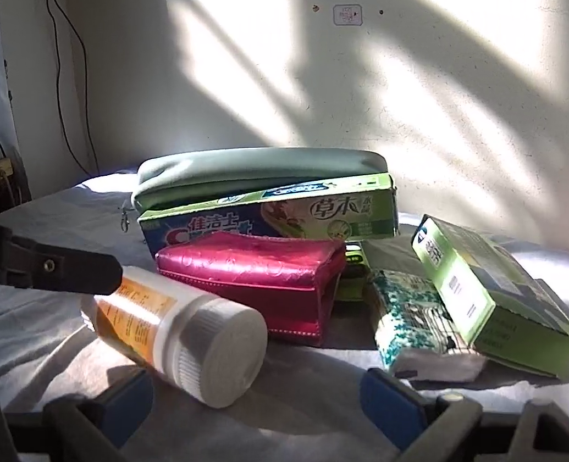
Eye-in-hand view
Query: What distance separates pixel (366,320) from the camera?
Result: roughly 24.5 centimetres
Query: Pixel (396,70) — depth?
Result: roughly 39.6 centimetres
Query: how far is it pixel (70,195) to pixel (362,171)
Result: roughly 44.1 centimetres
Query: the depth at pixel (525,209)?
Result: roughly 36.8 centimetres
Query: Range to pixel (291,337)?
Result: roughly 22.4 centimetres
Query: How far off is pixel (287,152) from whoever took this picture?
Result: roughly 31.7 centimetres
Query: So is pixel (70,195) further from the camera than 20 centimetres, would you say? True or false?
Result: true
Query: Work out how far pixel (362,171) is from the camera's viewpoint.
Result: roughly 31.0 centimetres
